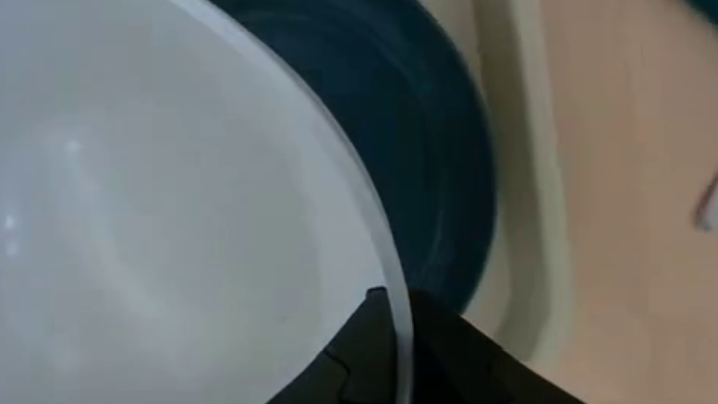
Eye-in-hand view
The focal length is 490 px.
the spot at (384, 340) vs the spot at (496, 189) closest: The spot at (384, 340).
the spot at (17, 357) vs the spot at (656, 345) closest: The spot at (17, 357).
the spot at (177, 187) vs the spot at (314, 69) closest: The spot at (177, 187).
Euclidean the spot at (200, 319)–the spot at (656, 345): 0.192 m.
measured depth of the spot at (200, 319): 0.150 m.
line length the spot at (17, 357) to the spot at (177, 187): 0.073 m.
real distance the spot at (314, 69) to the spot at (496, 189): 0.090 m.
